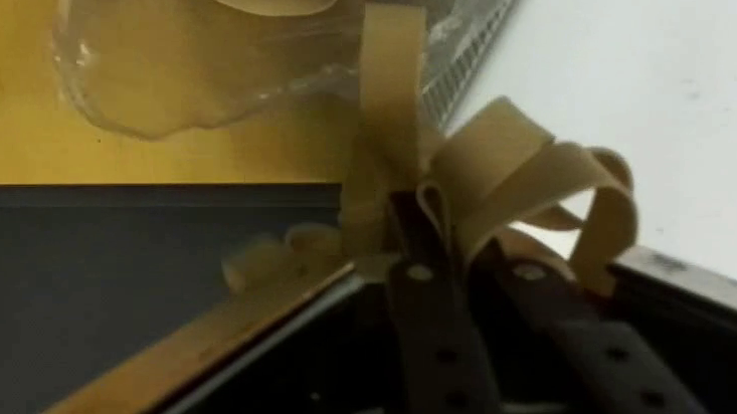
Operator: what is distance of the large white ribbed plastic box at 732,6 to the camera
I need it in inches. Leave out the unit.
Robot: 11.7
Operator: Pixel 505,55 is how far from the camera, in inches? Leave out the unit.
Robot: 11.9
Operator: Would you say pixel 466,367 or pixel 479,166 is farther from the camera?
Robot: pixel 479,166
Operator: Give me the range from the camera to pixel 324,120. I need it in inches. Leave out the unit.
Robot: 20.5
